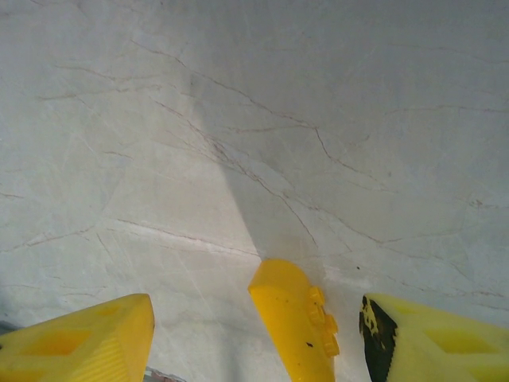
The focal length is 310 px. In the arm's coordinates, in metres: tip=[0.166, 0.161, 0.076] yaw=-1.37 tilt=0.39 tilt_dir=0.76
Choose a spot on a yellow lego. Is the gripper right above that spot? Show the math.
Yellow lego: pixel (289, 304)
Going straight down, the gripper lands at: (283, 243)
Error right in the image ≈ 0.006 m
Error up in the image ≈ -0.019 m
Image right, in the arm's axes = (cos(yaw), sin(yaw)) = (cos(-1.37), sin(-1.37)) = (0.199, -0.980)
Image up, in the arm's axes = (-sin(yaw), cos(yaw)) = (0.980, 0.199)
Move = error right × image right + error up × image up = 0.006 × (0.199, -0.980) + (-0.019) × (0.980, 0.199) = (-0.017, -0.010) m
Goal = tip + move = (0.166, 0.161) + (-0.017, -0.010) = (0.149, 0.151) m
Length of the move = √((-0.017)² + (-0.010)²) = 0.01972 m
Lined up (within 0.02 m)? 0.01972 < 0.02, so yes
